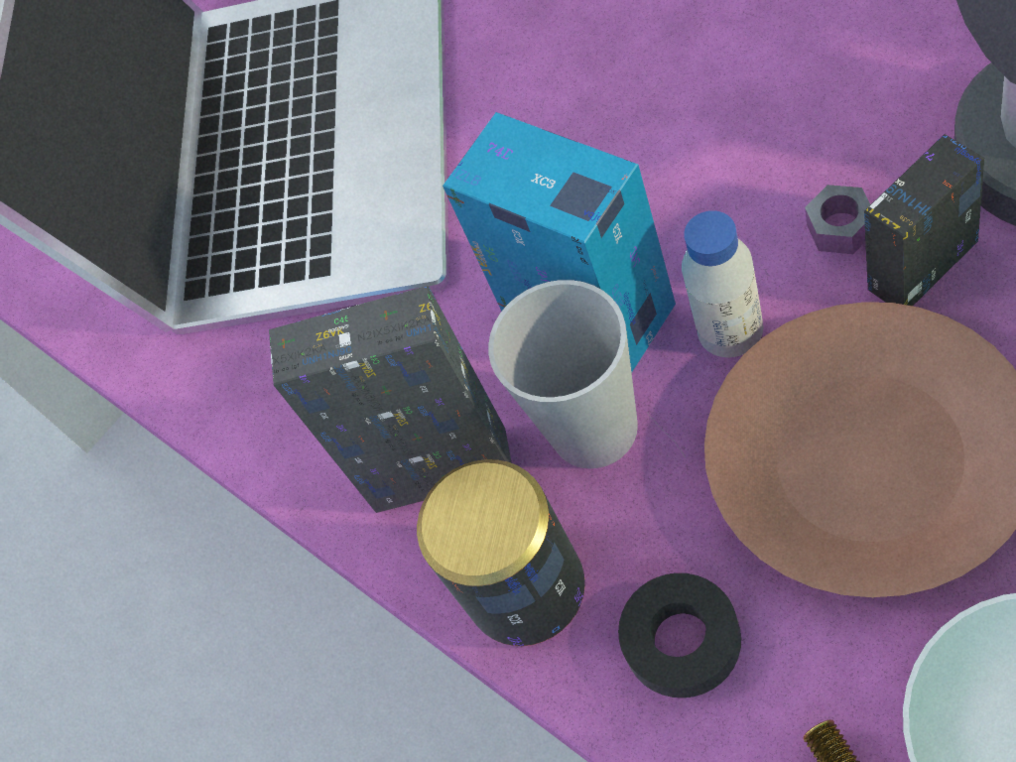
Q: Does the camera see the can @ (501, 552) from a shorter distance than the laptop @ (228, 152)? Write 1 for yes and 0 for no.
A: 1
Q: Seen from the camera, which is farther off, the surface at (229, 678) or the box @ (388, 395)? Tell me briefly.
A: The surface at (229, 678).
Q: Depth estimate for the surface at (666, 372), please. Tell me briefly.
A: Depth: 90.9 cm.
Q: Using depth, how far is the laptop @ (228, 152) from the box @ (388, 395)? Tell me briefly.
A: Roughly 36.8 cm.
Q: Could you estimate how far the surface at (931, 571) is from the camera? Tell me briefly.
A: 78.5 cm.
